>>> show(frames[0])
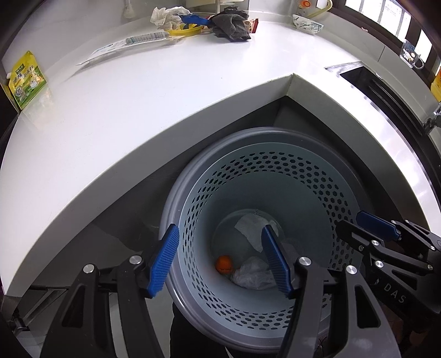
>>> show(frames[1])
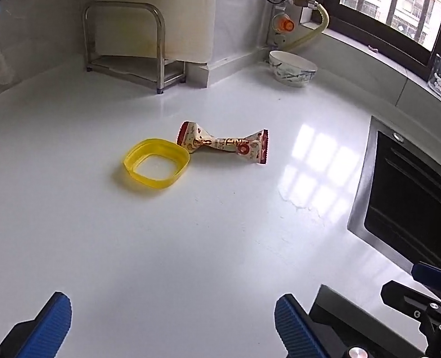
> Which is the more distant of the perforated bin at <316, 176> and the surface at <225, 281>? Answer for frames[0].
surface at <225, 281>
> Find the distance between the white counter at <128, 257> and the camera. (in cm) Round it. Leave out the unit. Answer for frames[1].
24
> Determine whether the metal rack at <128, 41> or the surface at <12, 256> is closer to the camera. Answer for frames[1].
surface at <12, 256>
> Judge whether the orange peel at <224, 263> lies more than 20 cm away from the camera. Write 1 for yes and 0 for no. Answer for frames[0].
1
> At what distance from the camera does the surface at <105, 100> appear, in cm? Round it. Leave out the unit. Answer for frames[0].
13
